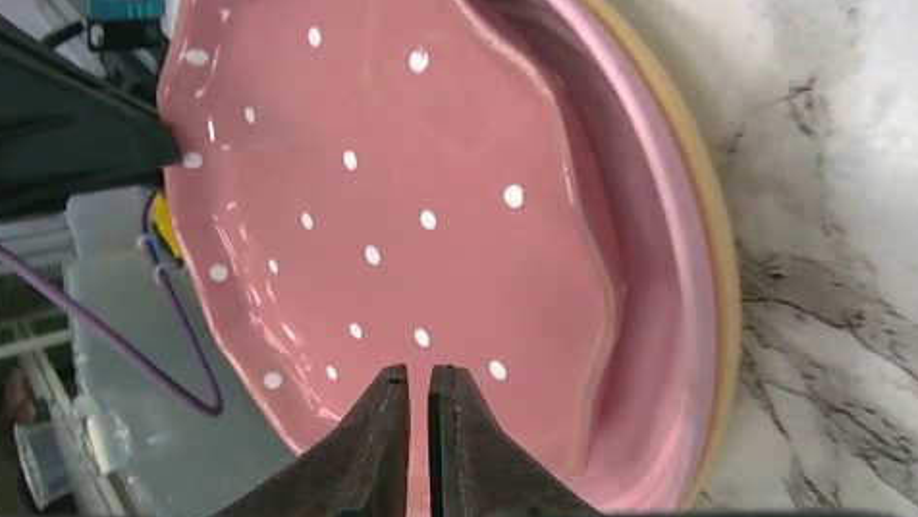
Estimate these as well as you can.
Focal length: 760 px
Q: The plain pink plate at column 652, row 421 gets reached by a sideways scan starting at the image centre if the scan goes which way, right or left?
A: Right
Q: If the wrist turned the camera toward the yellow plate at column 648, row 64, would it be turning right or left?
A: Right
